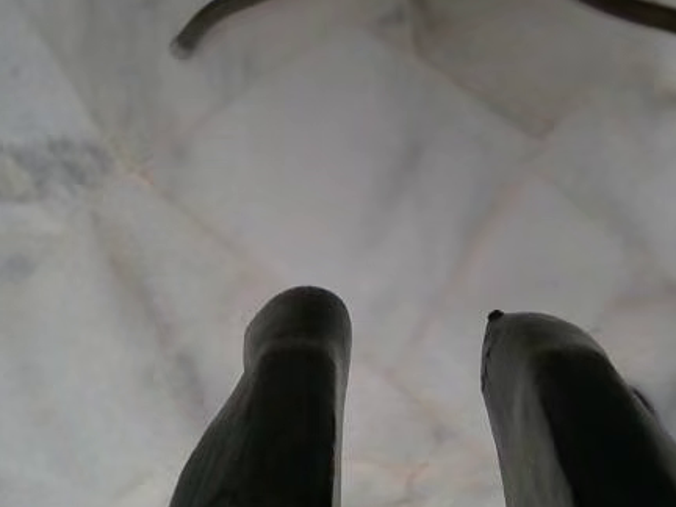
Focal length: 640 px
I'm wondering how far the spot at pixel (645, 221) is from the spot at pixel (437, 290). (in inches) Just the number.
=> 8.5
Would the spot at pixel (381, 390) be farther from the viewpoint than the spot at pixel (94, 166)?
=> No.
Between the spot at pixel (94, 166) and the spot at pixel (381, 390), how far is it, in inches? Just the number.
=> 17.2
distance from camera to the spot at pixel (27, 0), in inches? Just the number.
=> 33.3
farther from camera: the spot at pixel (645, 221) than the spot at pixel (241, 58)?
=> No.
Range to the spot at pixel (437, 290), in inches? Just the number.
=> 25.9
What is the depth value of the spot at pixel (116, 346), in inches? Just the number.
=> 29.1
